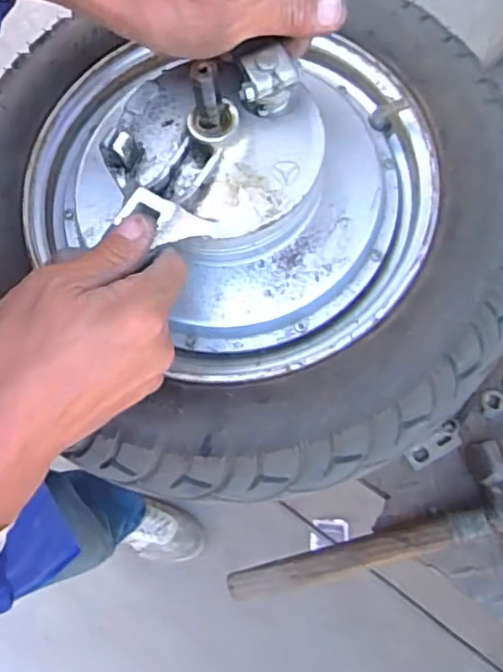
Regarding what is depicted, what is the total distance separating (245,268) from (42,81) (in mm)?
209

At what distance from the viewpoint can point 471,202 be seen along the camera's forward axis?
385 mm

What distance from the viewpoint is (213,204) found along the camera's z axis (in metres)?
0.354

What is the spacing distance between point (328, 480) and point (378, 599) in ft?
3.547

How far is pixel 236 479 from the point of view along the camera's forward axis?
1.151 feet

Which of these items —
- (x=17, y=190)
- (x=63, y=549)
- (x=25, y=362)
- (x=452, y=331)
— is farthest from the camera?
(x=63, y=549)

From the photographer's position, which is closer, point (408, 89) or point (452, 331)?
point (452, 331)

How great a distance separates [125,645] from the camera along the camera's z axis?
145.1 centimetres

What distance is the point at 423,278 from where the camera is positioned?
0.374 m

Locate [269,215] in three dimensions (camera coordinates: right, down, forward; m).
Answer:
(0.010, -0.068, 0.353)

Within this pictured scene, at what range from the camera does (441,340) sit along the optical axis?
1.173ft

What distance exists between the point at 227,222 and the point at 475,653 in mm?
1209

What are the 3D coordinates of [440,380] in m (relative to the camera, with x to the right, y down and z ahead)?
(0.106, 0.025, 0.353)

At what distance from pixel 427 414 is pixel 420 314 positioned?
0.058 metres

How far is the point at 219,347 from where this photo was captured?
15.36 inches

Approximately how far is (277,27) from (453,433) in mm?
492

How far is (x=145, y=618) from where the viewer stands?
1445 millimetres

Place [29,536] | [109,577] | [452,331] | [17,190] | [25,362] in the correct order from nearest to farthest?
[25,362], [452,331], [17,190], [29,536], [109,577]

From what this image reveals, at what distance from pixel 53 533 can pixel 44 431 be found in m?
0.454

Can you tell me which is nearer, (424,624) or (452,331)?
(452,331)

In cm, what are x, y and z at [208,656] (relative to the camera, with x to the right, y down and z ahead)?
(-9.7, 71.0, 140.6)

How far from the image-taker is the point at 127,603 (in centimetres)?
145.3

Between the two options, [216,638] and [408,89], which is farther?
[216,638]
